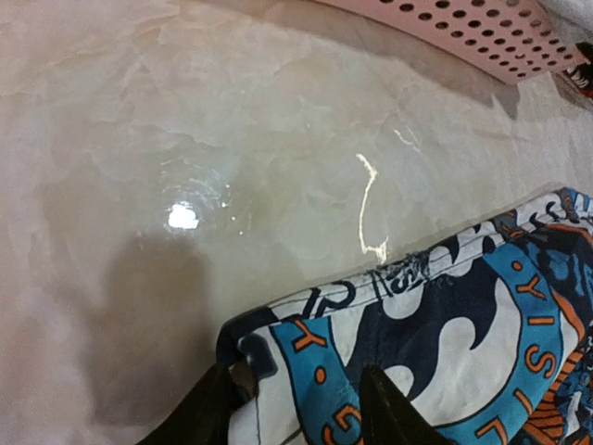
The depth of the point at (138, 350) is 4.0 in.
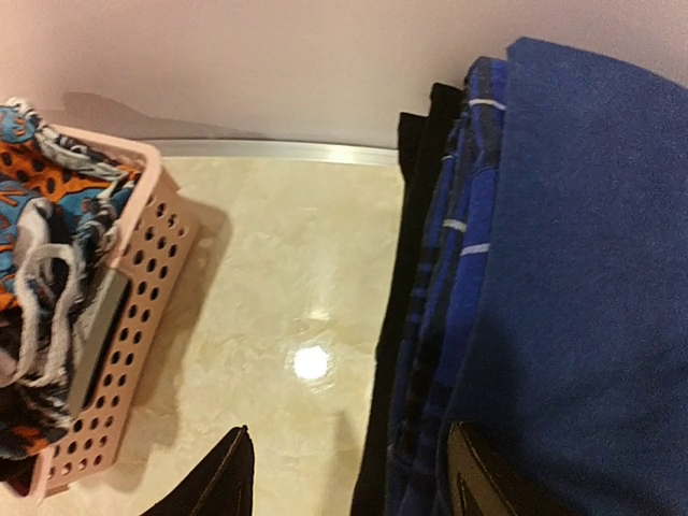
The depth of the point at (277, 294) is 8.8 in.
